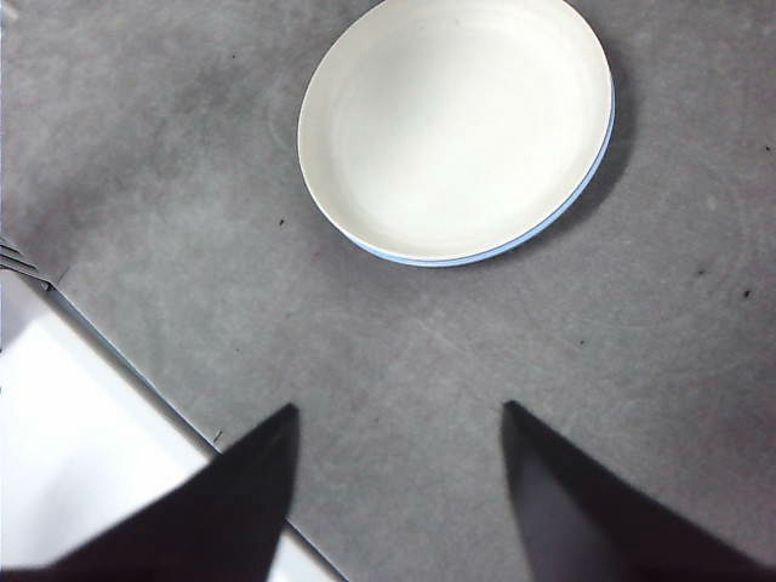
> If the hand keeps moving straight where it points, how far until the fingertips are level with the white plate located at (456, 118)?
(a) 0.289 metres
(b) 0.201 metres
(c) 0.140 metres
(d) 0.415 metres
a
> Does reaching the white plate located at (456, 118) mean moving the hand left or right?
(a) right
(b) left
a
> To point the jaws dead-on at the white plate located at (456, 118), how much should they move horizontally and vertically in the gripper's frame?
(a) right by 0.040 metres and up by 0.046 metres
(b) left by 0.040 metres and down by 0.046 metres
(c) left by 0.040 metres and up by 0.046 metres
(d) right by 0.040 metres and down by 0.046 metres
a
